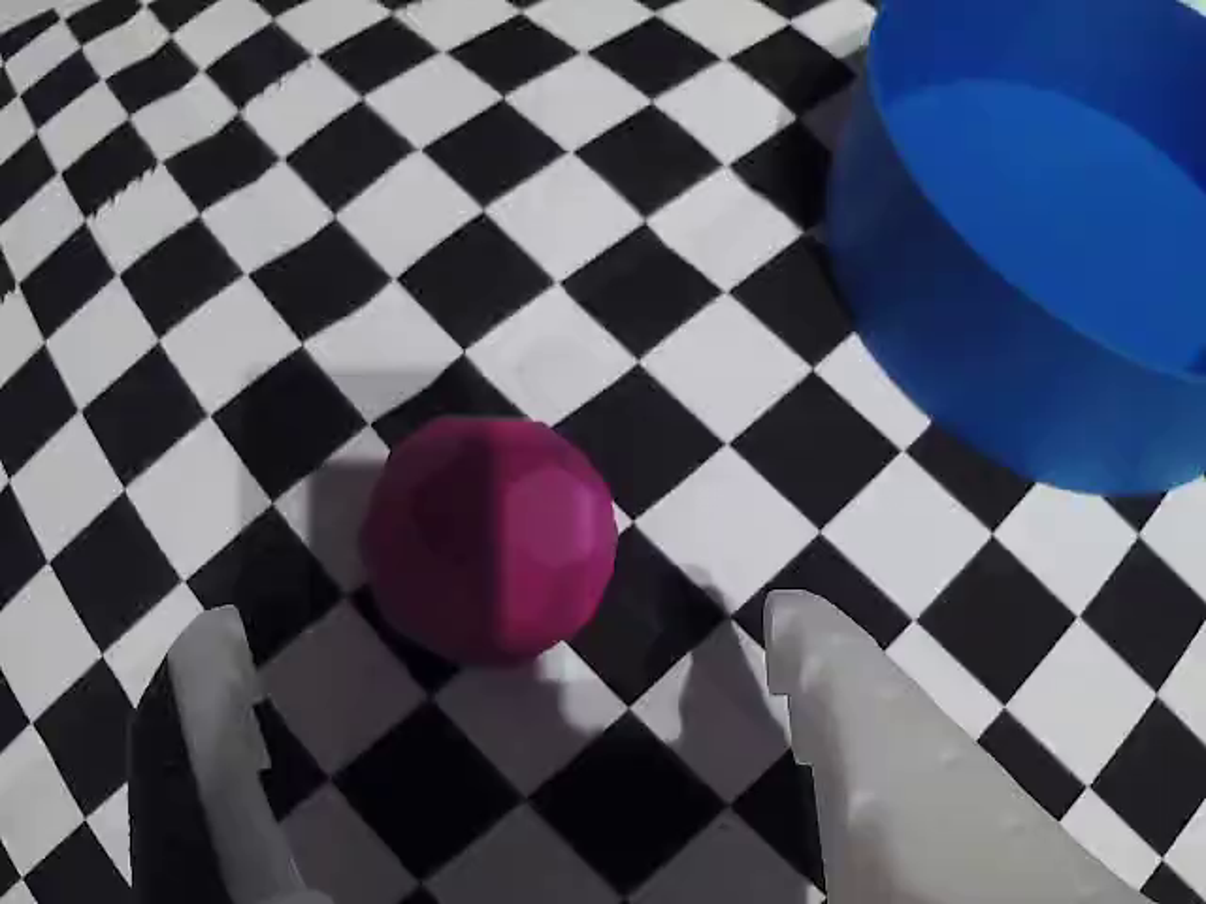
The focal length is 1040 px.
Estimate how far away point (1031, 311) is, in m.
0.13
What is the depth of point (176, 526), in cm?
14.8
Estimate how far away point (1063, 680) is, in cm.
14.7
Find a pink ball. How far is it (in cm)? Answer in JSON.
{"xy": [487, 537], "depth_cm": 11.9}
